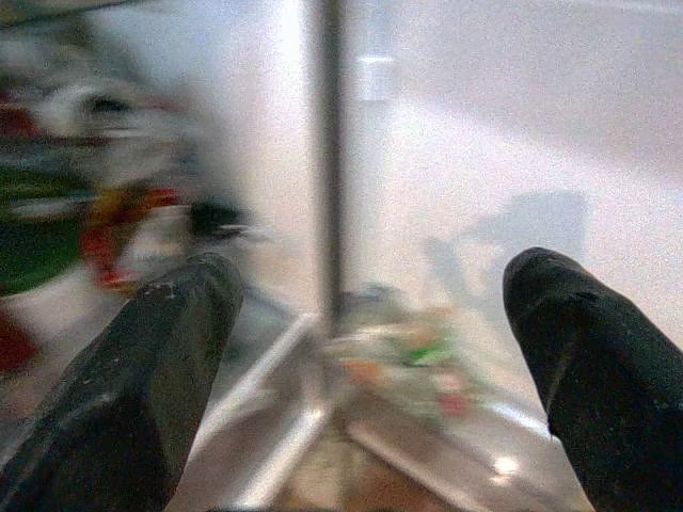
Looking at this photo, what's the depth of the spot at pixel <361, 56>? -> about 0.33m
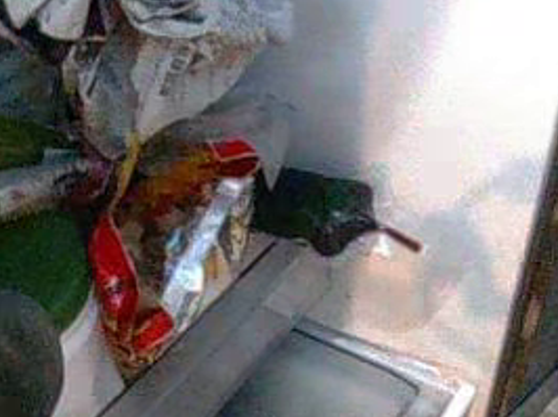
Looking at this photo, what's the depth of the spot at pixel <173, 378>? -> about 0.48m
